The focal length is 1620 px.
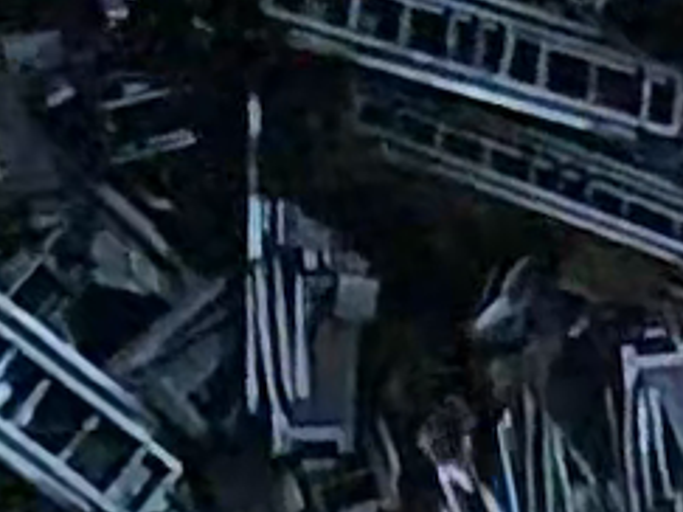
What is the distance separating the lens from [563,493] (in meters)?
0.290

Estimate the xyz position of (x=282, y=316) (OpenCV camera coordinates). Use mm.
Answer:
(-9, 10, 272)

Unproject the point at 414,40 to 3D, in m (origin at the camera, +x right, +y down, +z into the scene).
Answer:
(0.012, -0.036, 0.267)

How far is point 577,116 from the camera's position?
27.0 centimetres

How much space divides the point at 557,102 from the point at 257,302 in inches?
2.39

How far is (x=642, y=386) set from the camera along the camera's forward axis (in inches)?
11.66

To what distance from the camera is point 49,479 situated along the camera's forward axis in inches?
10.43

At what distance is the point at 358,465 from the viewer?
0.940ft

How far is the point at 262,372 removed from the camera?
0.893 feet

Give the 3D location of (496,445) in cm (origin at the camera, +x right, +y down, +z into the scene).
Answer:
(2.8, 3.4, 29.1)

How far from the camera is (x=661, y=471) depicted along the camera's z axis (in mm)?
292

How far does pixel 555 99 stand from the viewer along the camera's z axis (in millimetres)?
269

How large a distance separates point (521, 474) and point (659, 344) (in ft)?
0.122

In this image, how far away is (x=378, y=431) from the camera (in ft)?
0.947
